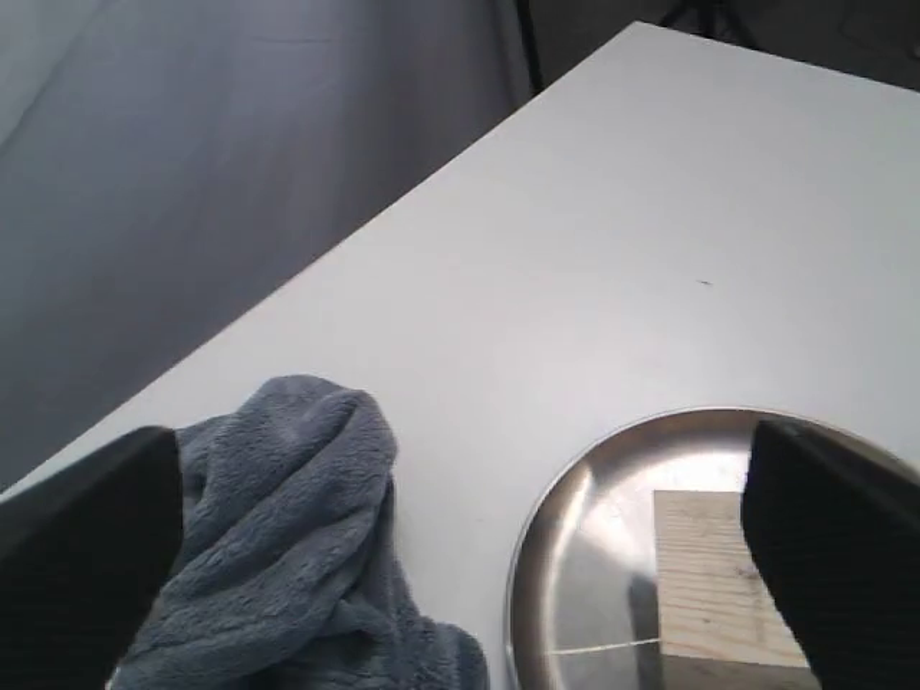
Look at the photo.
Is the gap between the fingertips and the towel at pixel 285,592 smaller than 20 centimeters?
no
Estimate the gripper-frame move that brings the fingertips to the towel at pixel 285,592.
left by 8.7 centimeters, then down by 18.2 centimeters, then forward by 18.1 centimeters
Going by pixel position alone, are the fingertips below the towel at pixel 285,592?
no
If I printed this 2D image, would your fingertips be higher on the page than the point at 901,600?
yes
